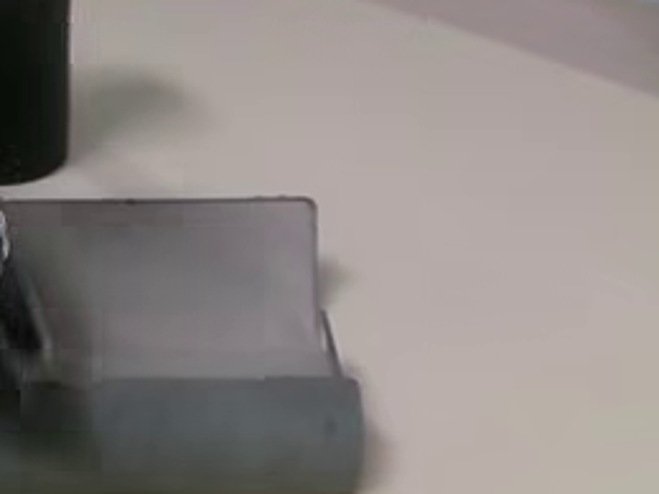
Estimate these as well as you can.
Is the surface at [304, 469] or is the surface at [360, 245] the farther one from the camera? It would be the surface at [360, 245].
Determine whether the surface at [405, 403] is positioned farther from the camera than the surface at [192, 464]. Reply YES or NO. YES
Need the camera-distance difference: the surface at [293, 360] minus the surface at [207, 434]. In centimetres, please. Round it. It's 6 centimetres deeper.
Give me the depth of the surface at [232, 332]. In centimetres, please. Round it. Looks like 35 centimetres.
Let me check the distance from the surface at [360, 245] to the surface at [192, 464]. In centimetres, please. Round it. 16 centimetres or so.
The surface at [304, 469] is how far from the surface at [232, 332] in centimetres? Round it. It's about 8 centimetres.
